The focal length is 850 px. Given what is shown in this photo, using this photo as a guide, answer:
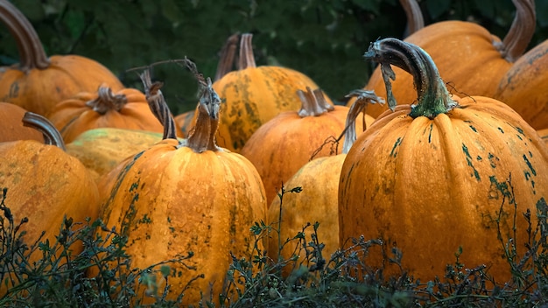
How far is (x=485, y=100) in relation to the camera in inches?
88.4

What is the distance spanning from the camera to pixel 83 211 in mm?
2297

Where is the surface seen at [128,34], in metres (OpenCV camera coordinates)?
(-0.79, -0.65, 4.61)

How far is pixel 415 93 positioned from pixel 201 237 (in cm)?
126

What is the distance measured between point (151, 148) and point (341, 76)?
8.42ft

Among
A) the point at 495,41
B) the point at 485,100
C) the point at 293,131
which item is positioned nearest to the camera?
the point at 485,100

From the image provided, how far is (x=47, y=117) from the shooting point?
146 inches

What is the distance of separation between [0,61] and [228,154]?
2.81m

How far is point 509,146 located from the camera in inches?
78.4

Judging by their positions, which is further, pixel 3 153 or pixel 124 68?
pixel 124 68

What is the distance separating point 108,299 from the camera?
1526 millimetres

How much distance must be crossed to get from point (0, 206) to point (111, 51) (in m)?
3.10

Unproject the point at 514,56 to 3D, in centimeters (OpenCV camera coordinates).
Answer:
(89, -36, 313)

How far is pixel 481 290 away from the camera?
1520 millimetres

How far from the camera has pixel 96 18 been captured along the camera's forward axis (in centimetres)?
464

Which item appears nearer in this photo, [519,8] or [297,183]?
[297,183]

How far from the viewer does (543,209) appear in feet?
6.15

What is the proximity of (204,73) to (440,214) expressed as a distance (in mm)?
3251

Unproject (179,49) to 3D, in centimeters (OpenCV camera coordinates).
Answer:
(-53, -58, 473)

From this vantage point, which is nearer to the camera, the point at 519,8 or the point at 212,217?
the point at 212,217

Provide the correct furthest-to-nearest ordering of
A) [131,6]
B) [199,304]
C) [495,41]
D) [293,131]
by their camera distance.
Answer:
[131,6]
[495,41]
[293,131]
[199,304]

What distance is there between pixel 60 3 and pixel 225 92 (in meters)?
2.23

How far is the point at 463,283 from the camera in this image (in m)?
1.51
